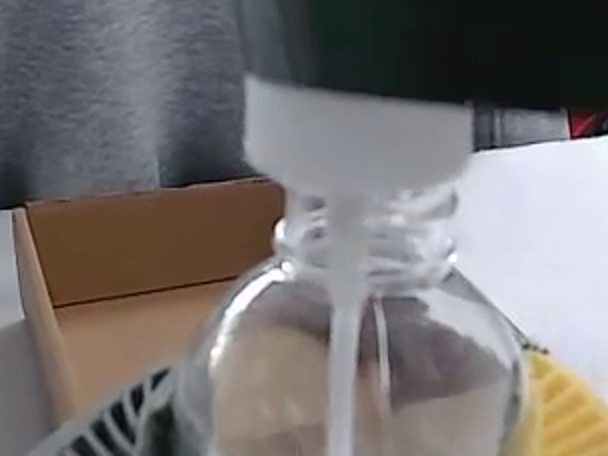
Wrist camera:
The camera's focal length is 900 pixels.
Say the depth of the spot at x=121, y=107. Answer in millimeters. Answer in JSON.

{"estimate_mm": 515}

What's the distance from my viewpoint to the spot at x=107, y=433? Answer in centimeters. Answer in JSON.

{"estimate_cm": 10}

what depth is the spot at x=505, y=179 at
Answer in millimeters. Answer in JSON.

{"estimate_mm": 515}

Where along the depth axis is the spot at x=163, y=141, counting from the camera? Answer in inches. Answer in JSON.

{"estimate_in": 22}

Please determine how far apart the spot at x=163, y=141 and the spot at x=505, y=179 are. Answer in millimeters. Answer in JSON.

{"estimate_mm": 205}

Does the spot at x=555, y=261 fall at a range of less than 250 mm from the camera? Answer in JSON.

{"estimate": false}

